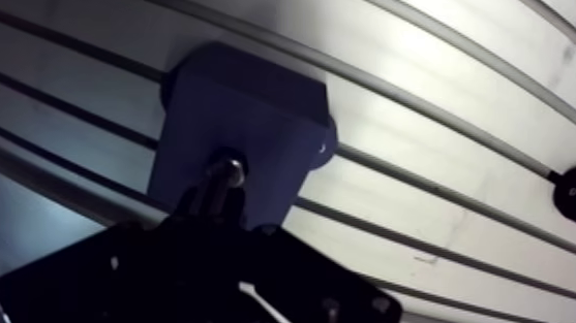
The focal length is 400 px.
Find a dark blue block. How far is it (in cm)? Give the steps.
Pixel: (247, 106)
Endpoints: (166, 116), (314, 160)
Apparent span = sqrt((314 - 166)^2 + (160 - 116)^2) = 154 px
Real span: about 7.4 cm
Depth = focal length * real span / apparent span = 400 * 7.4 / 154 = 19.2 cm
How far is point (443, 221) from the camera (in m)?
0.28
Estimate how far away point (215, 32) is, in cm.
23.2
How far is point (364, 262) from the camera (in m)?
0.31
